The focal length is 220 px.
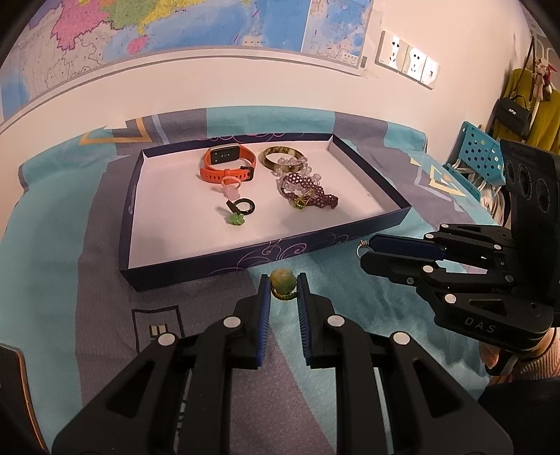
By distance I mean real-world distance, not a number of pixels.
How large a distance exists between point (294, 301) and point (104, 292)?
0.163 meters

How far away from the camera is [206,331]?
72 millimetres

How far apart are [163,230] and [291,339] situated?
0.148m

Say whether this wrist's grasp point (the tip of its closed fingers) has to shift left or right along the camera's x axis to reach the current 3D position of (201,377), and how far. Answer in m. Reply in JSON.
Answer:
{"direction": "left", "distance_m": 0.024}

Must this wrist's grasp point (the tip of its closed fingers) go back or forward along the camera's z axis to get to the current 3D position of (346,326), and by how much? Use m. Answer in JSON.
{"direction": "back", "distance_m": 0.056}

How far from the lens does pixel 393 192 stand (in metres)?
0.246

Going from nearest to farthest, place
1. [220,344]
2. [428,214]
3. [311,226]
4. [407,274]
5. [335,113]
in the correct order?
[220,344], [407,274], [311,226], [428,214], [335,113]

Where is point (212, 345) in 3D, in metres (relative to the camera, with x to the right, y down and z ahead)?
(-0.024, 0.042, 0.065)

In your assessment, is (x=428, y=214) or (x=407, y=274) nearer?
(x=407, y=274)

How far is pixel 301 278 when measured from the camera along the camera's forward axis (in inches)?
4.55

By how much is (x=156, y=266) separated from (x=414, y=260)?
0.172 m

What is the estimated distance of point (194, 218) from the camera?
0.199 metres

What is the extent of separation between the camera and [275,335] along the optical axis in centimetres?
14.1

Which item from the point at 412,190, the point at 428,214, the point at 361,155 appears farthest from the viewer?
the point at 361,155

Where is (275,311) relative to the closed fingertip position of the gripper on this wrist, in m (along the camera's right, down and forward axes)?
(-0.004, 0.030, 0.023)

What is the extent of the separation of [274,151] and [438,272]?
0.269 metres

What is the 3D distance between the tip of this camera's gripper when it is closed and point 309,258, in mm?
66

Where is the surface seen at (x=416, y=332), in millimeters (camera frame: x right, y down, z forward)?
(122, 97, 150)

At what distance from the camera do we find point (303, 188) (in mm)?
246

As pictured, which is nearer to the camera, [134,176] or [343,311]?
[343,311]

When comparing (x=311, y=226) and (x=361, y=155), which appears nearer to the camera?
(x=311, y=226)

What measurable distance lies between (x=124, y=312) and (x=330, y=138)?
361 mm

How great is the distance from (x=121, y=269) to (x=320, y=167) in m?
0.273

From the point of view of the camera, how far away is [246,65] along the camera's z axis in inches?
11.08

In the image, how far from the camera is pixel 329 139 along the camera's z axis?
0.334 metres

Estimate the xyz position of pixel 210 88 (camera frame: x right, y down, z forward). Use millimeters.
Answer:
(-119, -228, 291)

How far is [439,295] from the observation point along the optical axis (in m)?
0.093
